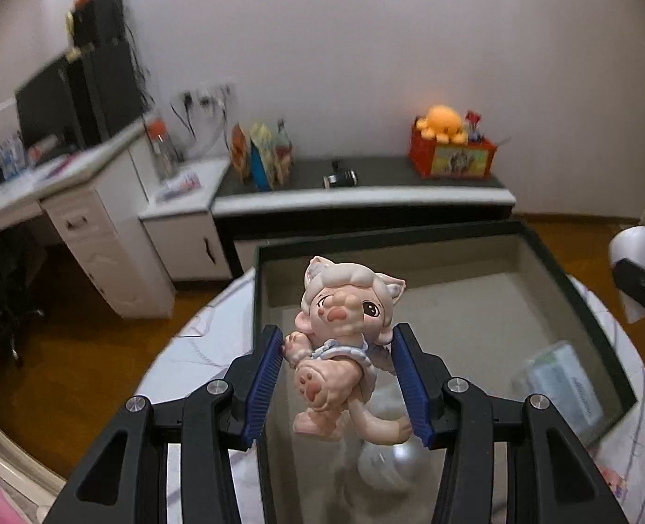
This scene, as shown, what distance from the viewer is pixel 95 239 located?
65.4 cm

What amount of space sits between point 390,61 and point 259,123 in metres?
0.482

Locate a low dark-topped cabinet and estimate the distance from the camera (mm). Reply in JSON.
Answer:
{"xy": [364, 183], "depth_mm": 885}

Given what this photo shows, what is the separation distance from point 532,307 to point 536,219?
1470 millimetres

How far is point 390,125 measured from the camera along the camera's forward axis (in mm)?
927

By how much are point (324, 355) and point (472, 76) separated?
3.590 ft

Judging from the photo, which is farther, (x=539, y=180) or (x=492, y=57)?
(x=539, y=180)

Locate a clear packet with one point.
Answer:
(565,384)

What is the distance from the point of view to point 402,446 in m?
0.111

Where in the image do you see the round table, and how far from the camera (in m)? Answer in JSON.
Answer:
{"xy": [211, 337], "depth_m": 0.205}

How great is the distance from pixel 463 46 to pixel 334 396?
108.3 centimetres

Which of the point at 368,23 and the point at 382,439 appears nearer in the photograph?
the point at 382,439

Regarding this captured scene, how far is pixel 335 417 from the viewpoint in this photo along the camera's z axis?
3.83 inches

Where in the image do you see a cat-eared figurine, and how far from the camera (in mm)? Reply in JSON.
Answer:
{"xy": [341, 337], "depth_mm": 95}

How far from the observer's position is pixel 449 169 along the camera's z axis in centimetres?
89.3

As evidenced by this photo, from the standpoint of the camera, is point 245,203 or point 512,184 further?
point 512,184

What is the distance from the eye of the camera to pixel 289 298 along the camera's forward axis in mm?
227

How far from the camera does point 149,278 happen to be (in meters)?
0.834

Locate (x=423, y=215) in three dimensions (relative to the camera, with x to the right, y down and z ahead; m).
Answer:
(0.319, -0.147, 0.859)

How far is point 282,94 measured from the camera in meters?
0.840

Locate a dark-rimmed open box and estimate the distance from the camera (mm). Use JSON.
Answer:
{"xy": [480, 316], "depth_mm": 204}

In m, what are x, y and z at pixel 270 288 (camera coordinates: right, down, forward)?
(-0.041, 0.021, 0.223)
